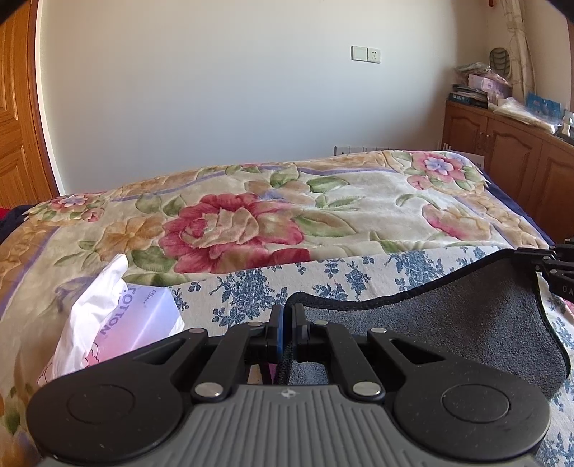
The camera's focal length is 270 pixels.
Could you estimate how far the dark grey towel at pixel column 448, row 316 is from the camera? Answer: about 198 mm
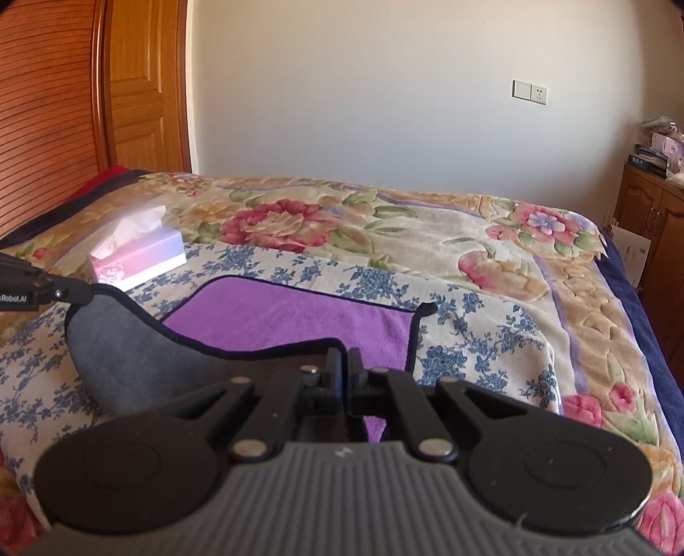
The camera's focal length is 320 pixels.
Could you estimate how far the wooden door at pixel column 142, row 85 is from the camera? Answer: about 1250 mm
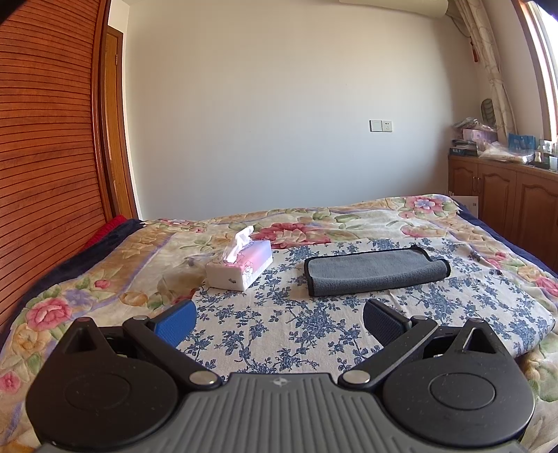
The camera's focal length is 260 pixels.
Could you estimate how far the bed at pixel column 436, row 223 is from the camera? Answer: about 863 mm
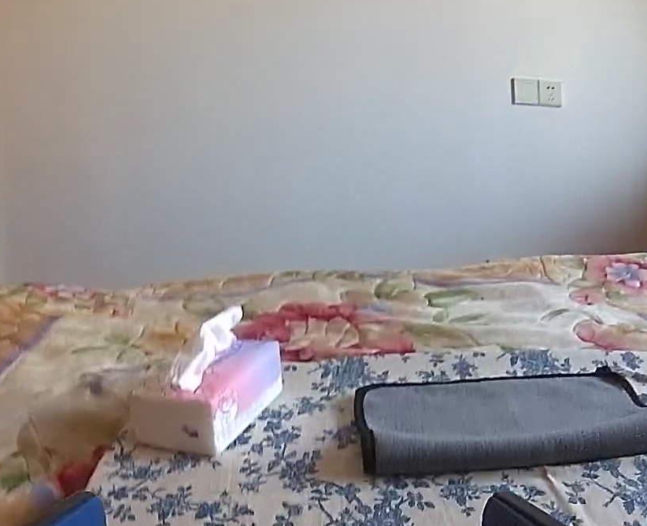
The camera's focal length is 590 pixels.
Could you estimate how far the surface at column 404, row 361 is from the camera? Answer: about 697 mm
